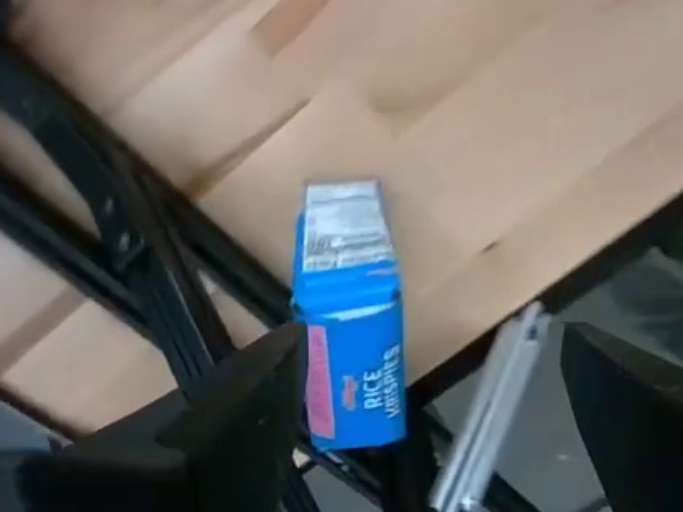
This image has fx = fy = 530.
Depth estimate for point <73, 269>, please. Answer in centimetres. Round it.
29 cm

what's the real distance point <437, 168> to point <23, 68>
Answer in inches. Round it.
8 in

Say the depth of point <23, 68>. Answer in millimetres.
254 mm

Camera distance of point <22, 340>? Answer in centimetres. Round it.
33 cm

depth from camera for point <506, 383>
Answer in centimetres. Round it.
32 cm

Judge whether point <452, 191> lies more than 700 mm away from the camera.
nope

